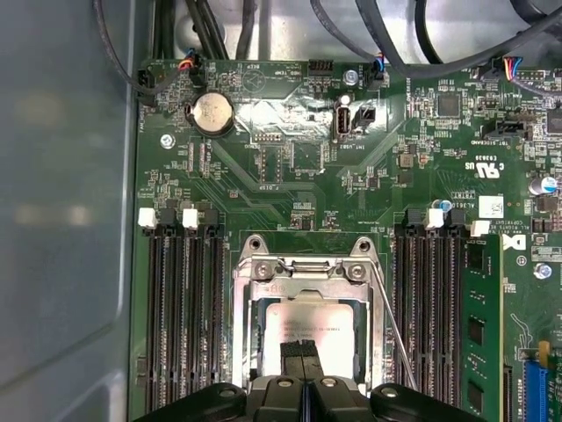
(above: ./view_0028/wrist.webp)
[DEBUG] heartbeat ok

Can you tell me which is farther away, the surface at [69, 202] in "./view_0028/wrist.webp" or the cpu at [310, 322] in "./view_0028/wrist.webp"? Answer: The cpu at [310, 322] in "./view_0028/wrist.webp"
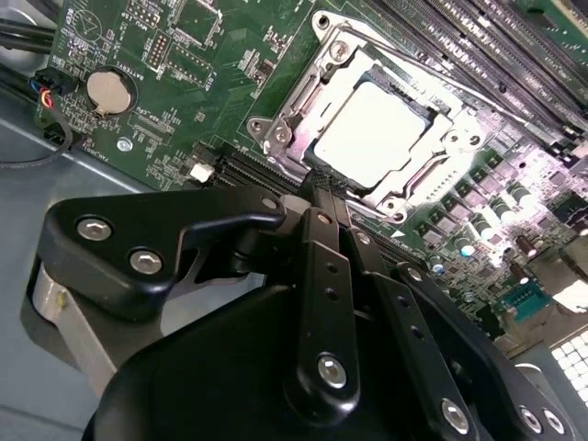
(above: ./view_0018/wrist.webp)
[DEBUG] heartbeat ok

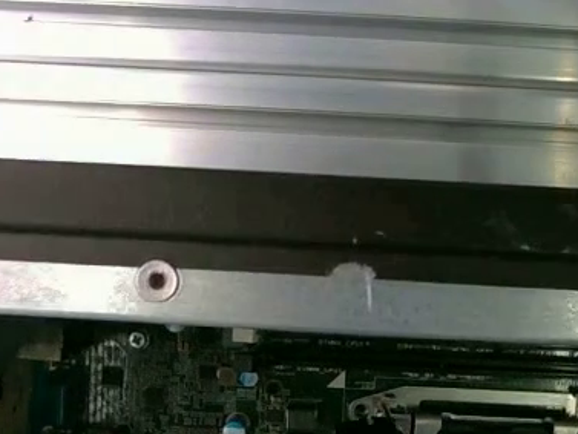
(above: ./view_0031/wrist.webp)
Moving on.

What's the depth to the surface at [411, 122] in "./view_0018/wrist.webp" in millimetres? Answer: Approx. 169 millimetres
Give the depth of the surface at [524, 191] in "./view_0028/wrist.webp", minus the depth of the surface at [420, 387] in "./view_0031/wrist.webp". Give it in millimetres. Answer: -37 millimetres
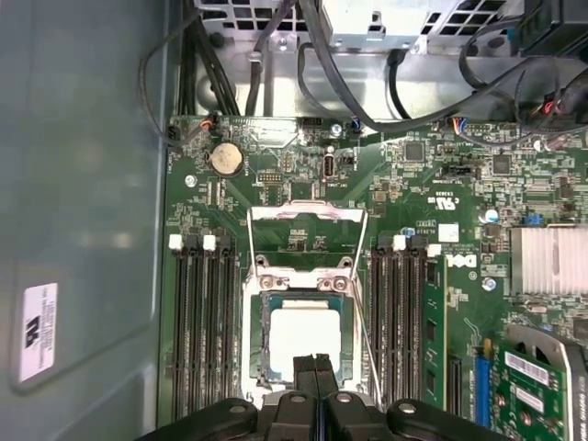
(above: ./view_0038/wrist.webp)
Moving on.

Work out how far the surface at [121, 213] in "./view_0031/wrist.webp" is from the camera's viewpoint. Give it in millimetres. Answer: Approx. 72 millimetres
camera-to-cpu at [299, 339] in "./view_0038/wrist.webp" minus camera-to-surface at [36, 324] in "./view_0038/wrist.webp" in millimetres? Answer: Approx. 101 millimetres
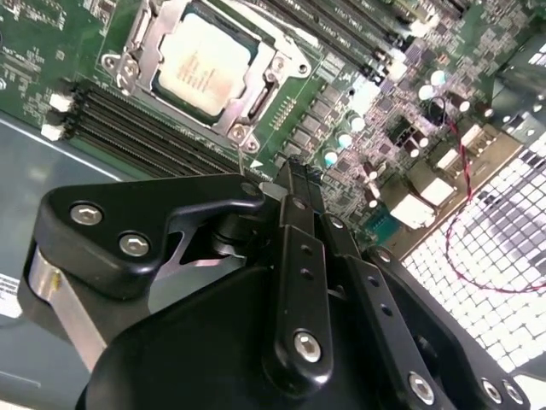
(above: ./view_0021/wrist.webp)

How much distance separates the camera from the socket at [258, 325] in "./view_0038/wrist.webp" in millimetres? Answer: Approx. 230 millimetres
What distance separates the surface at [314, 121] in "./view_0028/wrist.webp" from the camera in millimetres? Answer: Approx. 181 millimetres
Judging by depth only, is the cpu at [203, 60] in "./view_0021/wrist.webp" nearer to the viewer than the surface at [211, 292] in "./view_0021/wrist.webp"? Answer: Nope
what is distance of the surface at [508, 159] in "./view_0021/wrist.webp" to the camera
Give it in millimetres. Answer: Approx. 181 millimetres
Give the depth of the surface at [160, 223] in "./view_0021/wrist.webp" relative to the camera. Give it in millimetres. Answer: Approx. 80 millimetres
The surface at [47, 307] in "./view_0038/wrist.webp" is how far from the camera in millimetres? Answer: Approx. 128 millimetres
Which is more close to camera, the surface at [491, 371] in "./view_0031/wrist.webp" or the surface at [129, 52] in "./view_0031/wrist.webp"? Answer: The surface at [491, 371] in "./view_0031/wrist.webp"
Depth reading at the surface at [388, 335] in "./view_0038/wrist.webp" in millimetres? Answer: Approx. 229 millimetres
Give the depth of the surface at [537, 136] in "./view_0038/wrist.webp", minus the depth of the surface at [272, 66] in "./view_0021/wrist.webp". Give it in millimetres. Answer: 55 millimetres
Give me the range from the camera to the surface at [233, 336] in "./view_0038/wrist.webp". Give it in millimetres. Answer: Approx. 230 millimetres
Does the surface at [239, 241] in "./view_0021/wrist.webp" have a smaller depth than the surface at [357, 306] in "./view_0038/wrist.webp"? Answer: Yep
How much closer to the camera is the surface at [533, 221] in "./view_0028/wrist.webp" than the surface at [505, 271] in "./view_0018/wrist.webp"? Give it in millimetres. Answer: 50 millimetres
